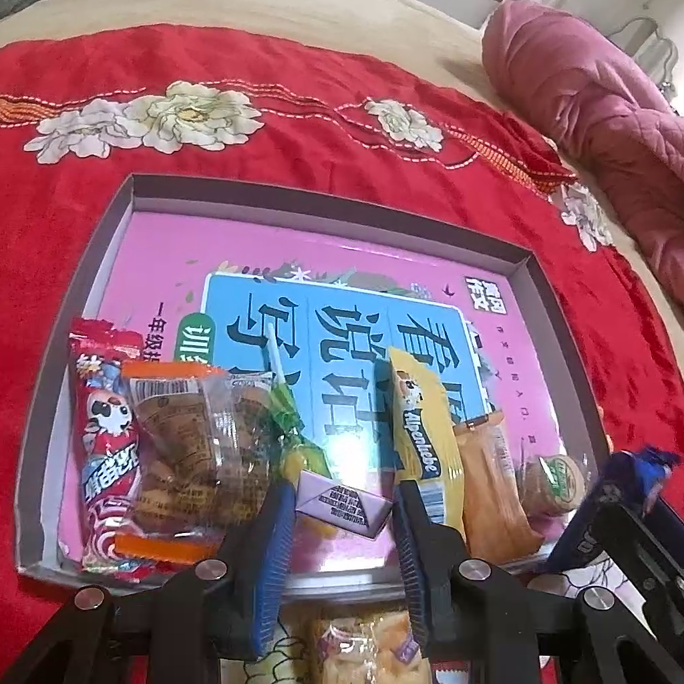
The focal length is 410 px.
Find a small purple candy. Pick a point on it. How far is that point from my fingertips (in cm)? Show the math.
Where the fingertips would meet: pixel (347, 492), depth ≈ 13.1 cm
Small purple candy: pixel (343, 507), depth ≈ 12.4 cm
Forward = object depth − fingertip depth = 12.4 − 13.1 = -0.7 cm
Right of the fingertips ≈ -0.1 cm
Down from the fingertips ≈ 0.3 cm
Straight-line distance = √(forward² + right² + down²) = √((-0.7)² + (-0.1)² + 0.3²) = 0.8 cm
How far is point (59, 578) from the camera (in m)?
0.105
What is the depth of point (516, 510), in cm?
17.7
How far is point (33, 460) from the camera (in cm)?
12.4
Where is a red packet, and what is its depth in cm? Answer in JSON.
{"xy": [103, 456], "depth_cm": 13.5}
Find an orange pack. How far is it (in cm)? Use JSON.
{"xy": [490, 489], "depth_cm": 18.7}
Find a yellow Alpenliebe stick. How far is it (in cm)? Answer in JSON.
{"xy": [423, 436], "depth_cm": 18.8}
